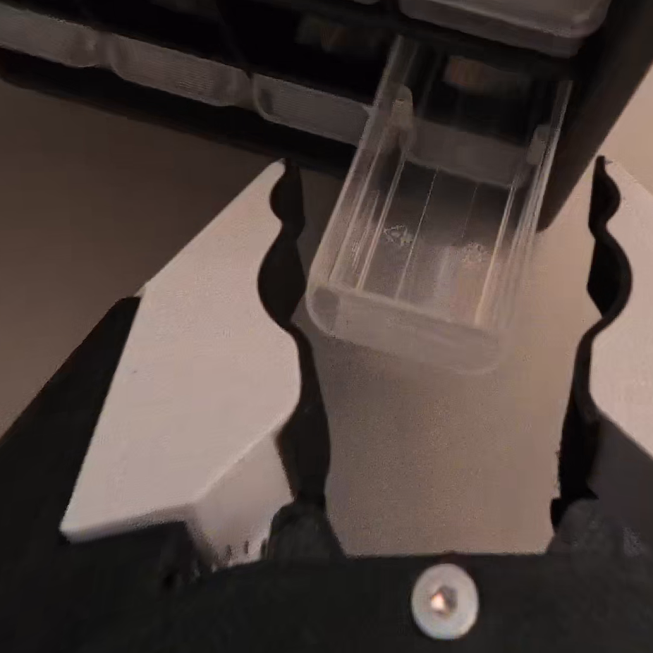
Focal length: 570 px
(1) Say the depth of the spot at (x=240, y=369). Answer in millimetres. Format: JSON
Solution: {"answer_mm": 85}
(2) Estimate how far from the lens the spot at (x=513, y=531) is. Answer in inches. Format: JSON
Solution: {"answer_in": 9.0}
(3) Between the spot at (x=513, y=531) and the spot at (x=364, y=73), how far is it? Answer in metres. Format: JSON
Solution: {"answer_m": 0.184}
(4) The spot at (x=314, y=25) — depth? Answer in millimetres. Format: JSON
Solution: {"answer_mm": 203}
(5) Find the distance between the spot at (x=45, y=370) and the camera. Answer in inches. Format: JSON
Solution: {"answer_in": 10.6}
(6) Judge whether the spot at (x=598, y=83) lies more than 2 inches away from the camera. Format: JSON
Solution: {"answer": true}
